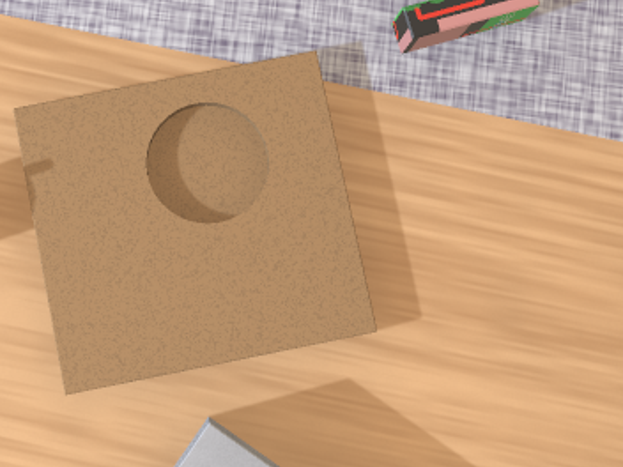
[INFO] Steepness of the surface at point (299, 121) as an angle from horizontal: 0°
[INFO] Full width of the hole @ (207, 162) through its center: 49 mm
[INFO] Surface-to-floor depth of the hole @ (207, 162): 6 mm
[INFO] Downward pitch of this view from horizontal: 82°
